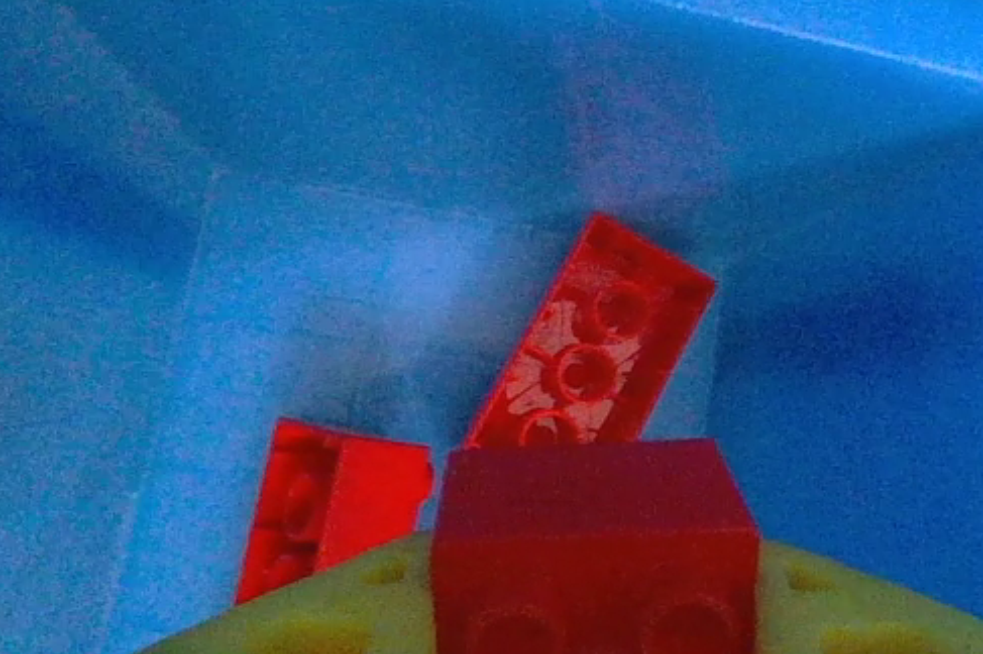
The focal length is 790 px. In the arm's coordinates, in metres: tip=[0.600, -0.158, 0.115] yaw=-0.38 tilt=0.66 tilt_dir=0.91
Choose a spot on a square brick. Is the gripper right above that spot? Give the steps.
Square brick: pixel (594, 590)
Spot straight below the gripper: (595, 584)
Offset right in the picture ~ -0.003 m
Offset up in the picture ~ 0.003 m
Picture right, in the arm's axes = (cos(yaw), sin(yaw)) = (cos(-0.38), sin(-0.38)) = (0.929, -0.371)
Picture up, in the arm's axes = (-sin(yaw), cos(yaw)) = (0.371, 0.929)
Move = offset right * picture right + offset up * picture up = -0.003 * (0.929, -0.371) + 0.003 * (0.371, 0.929) = (-0.002, 0.004) m
Target = tip + move = (0.600, -0.158) + (-0.002, 0.004) = (0.598, -0.154) m
Distance to move = sqrt((-0.002)**2 + 0.004**2) = 0.004 m
Lined up (within 0.02 m)? 0.004 < 0.02, so yes
